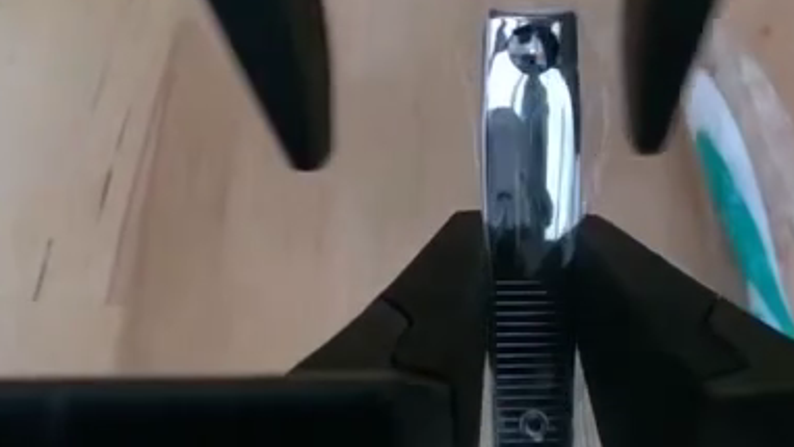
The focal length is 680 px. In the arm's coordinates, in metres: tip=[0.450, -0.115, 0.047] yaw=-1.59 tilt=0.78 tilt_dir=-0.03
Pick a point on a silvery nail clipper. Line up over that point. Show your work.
Silvery nail clipper: pixel (526, 138)
Going straight down, the gripper lands at: (531, 250)
Gap right in the image: about -0.003 m
Gap up in the image: about 0.010 m
Image right, in the arm's axes = (cos(yaw), sin(yaw)) = (cos(-1.59), sin(-1.59)) = (-0.019, -1.000)
Image up, in the arm's axes = (-sin(yaw), cos(yaw)) = (1.000, -0.019)
Move = gap right * image right + gap up * image up = -0.003 * (-0.019, -1.000) + 0.010 * (1.000, -0.019) = (0.010, 0.003) m
Goal = tip + move = (0.450, -0.115) + (0.010, 0.003) = (0.460, -0.112) m
Length of the move = sqrt(0.010^2 + 0.003^2) = 0.010 m
Lined up before the move (within 0.02 m)? 0.010 < 0.02, so yes
